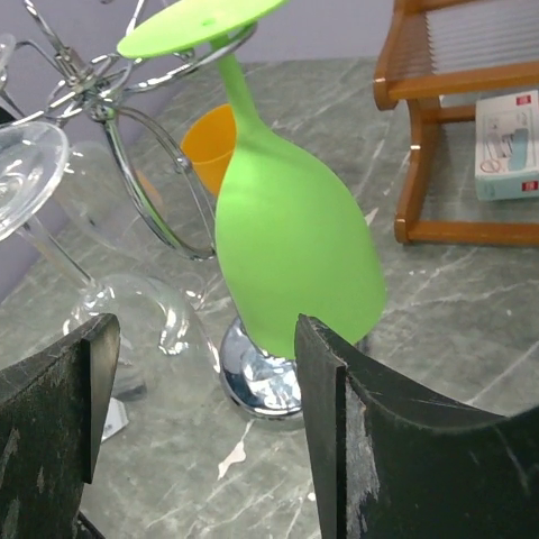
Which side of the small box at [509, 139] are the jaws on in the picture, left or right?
left
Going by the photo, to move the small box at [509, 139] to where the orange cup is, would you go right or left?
left
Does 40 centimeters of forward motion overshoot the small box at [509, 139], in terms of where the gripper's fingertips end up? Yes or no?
yes
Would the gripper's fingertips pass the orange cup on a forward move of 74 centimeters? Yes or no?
yes
